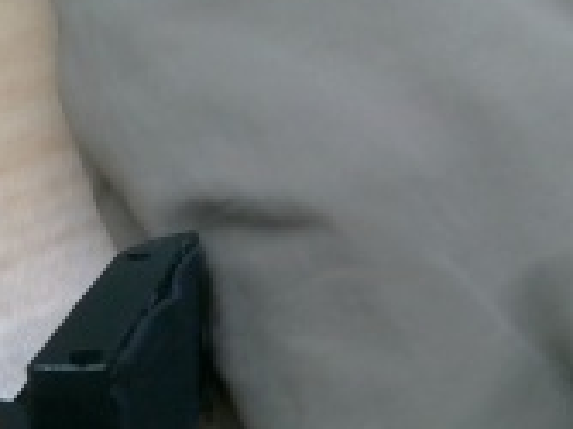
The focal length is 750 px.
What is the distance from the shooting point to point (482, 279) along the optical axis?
9.9cm

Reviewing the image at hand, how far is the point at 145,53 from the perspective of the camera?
0.122 metres

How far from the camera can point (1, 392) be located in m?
0.113

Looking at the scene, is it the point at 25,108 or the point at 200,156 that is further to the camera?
the point at 25,108

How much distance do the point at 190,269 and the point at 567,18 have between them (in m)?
0.087

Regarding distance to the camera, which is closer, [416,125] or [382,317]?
[382,317]

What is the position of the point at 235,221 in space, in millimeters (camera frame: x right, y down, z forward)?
(-7, 1, 101)

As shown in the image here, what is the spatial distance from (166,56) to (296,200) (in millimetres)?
37

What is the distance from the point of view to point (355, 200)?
0.101 metres

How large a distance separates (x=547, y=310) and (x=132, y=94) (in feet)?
0.226

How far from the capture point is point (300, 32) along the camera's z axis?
0.413 feet

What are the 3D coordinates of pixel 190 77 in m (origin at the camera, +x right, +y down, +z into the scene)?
(-0.015, -0.021, 0.117)

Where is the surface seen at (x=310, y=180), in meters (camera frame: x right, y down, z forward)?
(0.003, -0.005, 0.102)

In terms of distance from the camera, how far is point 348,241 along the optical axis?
99 mm

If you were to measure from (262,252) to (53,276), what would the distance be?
42 mm

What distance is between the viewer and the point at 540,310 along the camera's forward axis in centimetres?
9.8

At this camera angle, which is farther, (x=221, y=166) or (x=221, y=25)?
(x=221, y=25)

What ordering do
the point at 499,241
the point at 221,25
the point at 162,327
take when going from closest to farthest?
the point at 162,327, the point at 499,241, the point at 221,25

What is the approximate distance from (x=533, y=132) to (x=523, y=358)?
0.130ft

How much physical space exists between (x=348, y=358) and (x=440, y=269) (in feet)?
0.059

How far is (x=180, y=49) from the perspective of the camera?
122 mm

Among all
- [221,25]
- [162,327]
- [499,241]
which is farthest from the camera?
[221,25]

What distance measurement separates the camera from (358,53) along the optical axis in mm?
124
